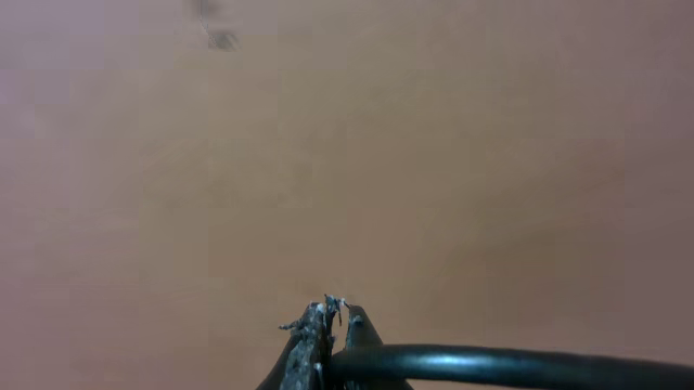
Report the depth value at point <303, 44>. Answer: Roughly 0.225 m.
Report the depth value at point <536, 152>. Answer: Roughly 0.254 m.
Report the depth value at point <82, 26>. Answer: Roughly 0.226 m.
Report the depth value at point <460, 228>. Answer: Roughly 0.282 m.
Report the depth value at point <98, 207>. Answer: Roughly 0.280 m.
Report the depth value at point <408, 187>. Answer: Roughly 0.267 m.
